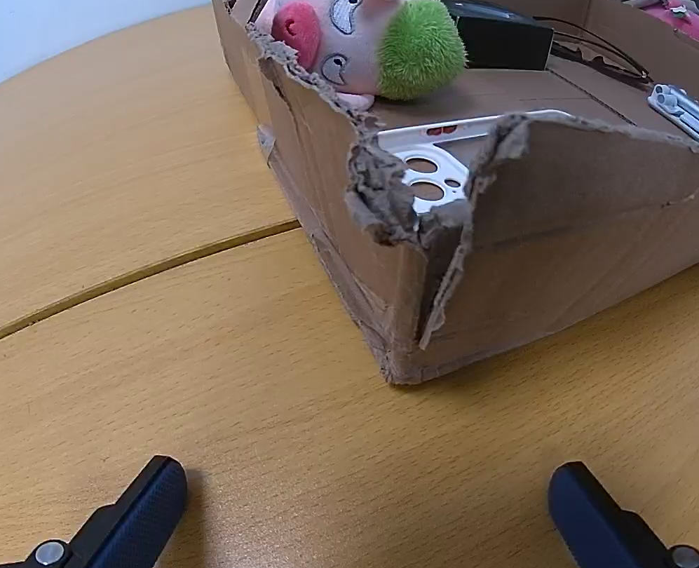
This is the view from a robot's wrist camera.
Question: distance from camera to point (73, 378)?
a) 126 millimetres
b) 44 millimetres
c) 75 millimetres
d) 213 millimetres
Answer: a

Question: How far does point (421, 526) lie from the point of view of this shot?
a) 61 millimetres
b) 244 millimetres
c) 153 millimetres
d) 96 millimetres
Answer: d

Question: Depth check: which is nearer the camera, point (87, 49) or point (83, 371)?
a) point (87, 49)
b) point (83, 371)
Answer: b

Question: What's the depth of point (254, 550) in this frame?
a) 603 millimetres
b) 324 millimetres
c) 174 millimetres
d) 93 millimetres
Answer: d

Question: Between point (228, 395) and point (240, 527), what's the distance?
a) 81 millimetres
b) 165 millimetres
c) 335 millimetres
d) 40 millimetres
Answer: d

